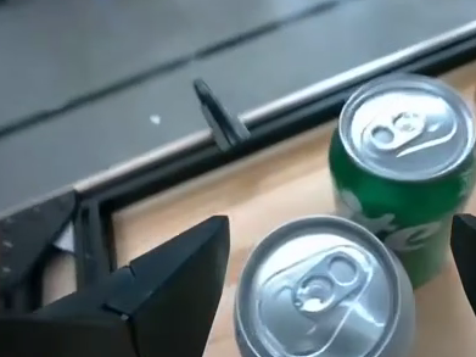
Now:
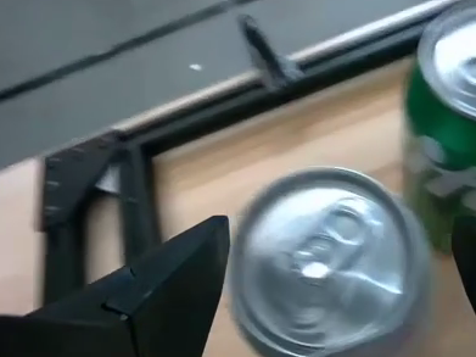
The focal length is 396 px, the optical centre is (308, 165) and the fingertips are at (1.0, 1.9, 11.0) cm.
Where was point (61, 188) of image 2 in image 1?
[13, 249]
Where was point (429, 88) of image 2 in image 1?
[346, 152]
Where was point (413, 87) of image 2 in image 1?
[333, 151]
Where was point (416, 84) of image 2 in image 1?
[336, 148]
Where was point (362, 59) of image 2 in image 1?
[302, 119]
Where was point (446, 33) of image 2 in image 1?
[358, 106]
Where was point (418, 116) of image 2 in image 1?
[339, 174]
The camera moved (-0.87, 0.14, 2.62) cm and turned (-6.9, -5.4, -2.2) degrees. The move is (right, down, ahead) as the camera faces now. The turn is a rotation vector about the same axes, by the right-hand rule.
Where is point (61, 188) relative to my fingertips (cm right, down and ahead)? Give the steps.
Match in image 1: (13, 249)
Lens distortion: small
With the camera's turn undone = (13, 249) rotated by (6.9, 5.4, 2.2) degrees = (70, 187)
Disparity in x = 70 - 61 = 9 px, too small to triangulate
Depth ≈ 26.3 cm
Right of the camera ≈ -16.6 cm
Down from the camera ≈ 1.5 cm
From the fingertips = (right, down, depth) - fingertips = (-16.6, 1.5, 26.3) - (1.0, 1.9, 11.0) = (-17.6, -0.4, 15.3) cm
If I closed now, would that point be between the fingertips? no
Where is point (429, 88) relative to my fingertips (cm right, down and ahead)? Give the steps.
Match in image 1: (346, 152)
Lens distortion: small
With the camera's turn undone = (346, 152) rotated by (6.9, 5.4, 2.2) degrees = (386, 106)
Disparity in x = 386 - 429 = -43 px
Pixels from centre = 386 - 308 = 78 px
Depth = (focal length × move right - pixels from centre × move ahead) / disparity = (396 × (-0.87) - 78 × 2.62) / (-43) = (-344.52 - 204.36) / (-43) = -548.88 / (-43) = 12.8 cm
Right of the camera = (x - centre x) × depth / focal length = (429 - 308) × 12.8 / 396 = 3.9 cm
Down from the camera = (y - centre y) × depth / focal length = (88 - 165) × 12.8 / 396 = -2.5 cm
From the fingertips = (right, down, depth) - fingertips = (3.9, -2.5, 12.8) - (1.0, 1.9, 11.0) = (2.9, -4.4, 1.8) cm
If I closed now, would that point be between the fingertips? no
